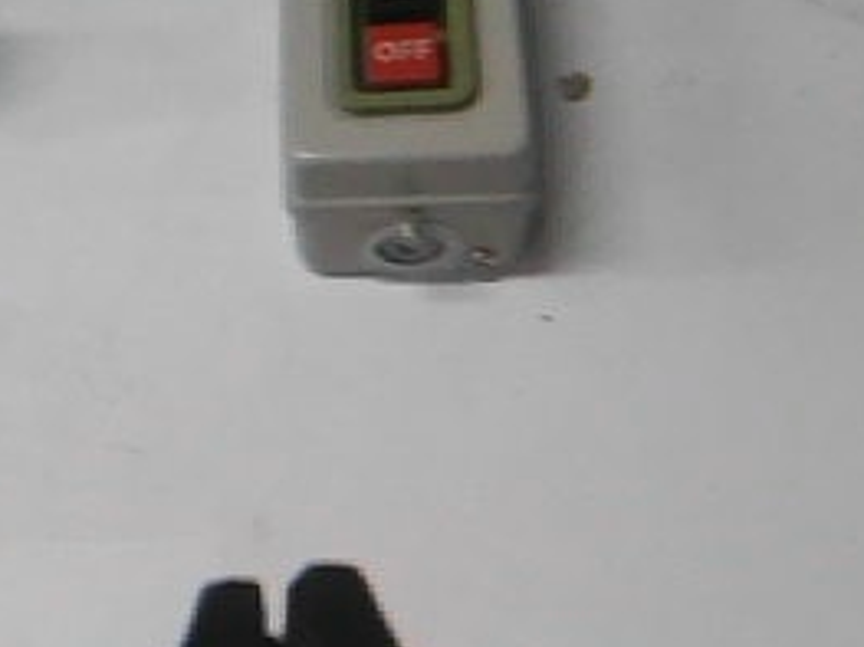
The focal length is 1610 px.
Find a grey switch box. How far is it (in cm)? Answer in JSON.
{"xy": [415, 172], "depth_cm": 36.6}
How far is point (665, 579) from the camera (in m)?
0.353
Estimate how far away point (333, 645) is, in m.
0.099
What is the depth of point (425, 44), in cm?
37.5
